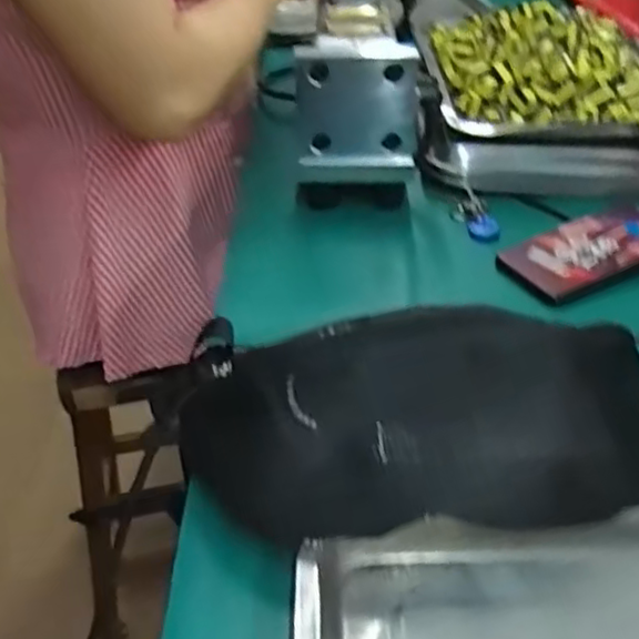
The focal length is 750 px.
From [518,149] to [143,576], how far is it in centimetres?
88.3

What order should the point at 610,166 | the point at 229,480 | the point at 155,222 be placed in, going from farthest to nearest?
1. the point at 155,222
2. the point at 610,166
3. the point at 229,480

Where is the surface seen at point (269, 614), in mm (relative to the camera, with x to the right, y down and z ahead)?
(-24, 140, 363)

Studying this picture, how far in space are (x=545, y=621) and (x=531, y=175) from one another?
0.466 metres

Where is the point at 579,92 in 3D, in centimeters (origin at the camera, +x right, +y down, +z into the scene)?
(26.0, -22.7, 73.2)

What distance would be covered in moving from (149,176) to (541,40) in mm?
441

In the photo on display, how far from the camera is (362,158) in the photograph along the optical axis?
2.166ft

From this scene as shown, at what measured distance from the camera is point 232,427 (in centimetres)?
41.8

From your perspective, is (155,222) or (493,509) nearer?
(493,509)

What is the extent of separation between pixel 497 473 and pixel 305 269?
40.1 centimetres

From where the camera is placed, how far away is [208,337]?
505mm

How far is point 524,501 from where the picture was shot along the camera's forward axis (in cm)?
37.2

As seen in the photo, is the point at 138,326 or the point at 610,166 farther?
the point at 138,326

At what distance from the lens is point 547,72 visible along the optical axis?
0.739 m

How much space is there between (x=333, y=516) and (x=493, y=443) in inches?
3.52

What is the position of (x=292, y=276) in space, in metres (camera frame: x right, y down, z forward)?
(-0.027, -0.043, 0.751)

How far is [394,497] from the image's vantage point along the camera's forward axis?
0.378 metres

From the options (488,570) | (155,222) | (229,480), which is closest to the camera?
(488,570)

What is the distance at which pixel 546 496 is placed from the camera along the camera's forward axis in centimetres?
37.3

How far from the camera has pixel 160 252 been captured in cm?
80.6

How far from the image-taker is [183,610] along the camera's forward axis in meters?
0.373

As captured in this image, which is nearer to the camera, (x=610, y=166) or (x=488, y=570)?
(x=488, y=570)

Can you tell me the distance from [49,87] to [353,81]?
0.302 metres
